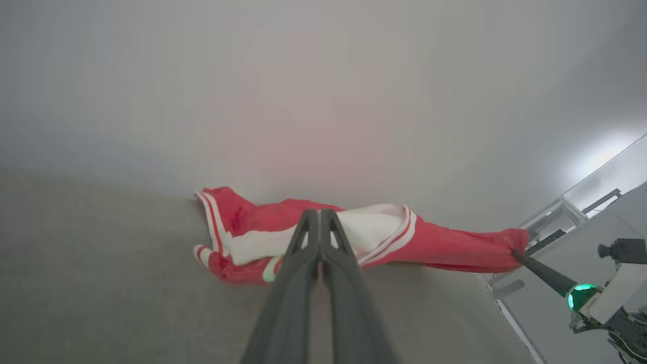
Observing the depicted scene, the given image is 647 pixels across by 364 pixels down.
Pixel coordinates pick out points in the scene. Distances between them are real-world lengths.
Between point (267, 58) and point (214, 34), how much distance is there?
0.193 feet

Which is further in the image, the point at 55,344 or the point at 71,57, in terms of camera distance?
the point at 71,57

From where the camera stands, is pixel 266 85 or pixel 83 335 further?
pixel 266 85

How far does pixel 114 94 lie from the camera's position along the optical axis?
252 mm

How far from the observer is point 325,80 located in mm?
322

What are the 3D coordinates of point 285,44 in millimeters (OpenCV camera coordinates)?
(-42, -147, 277)

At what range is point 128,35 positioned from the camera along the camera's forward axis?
224mm

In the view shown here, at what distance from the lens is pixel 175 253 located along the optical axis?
0.19 m

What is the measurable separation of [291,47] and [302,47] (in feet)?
0.04

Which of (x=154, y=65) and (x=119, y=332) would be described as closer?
(x=119, y=332)

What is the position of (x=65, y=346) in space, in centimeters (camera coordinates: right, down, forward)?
(-13.4, 8.9, 11.8)

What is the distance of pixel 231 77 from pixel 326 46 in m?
0.12

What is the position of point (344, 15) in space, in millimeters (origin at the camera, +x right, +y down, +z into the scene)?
(25, -180, 276)

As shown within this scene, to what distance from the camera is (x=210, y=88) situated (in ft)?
0.93

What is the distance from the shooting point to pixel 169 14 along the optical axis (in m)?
0.22

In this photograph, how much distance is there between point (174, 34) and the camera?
236mm

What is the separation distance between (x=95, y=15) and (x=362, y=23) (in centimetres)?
26.3

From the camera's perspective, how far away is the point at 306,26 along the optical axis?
0.27 meters

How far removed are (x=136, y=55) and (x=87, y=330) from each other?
0.779 feet

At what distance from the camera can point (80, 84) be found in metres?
0.24

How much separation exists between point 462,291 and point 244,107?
1.617 feet
